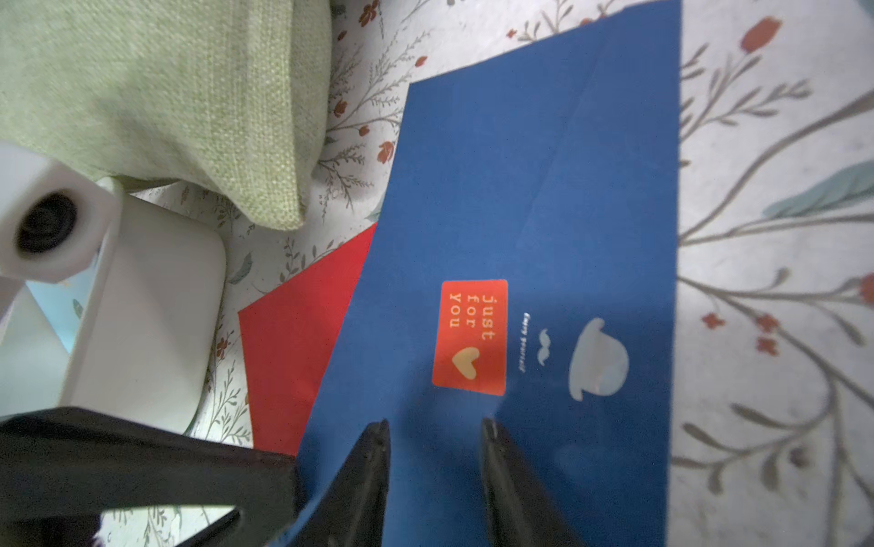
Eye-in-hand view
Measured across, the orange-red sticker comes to 1 inch.
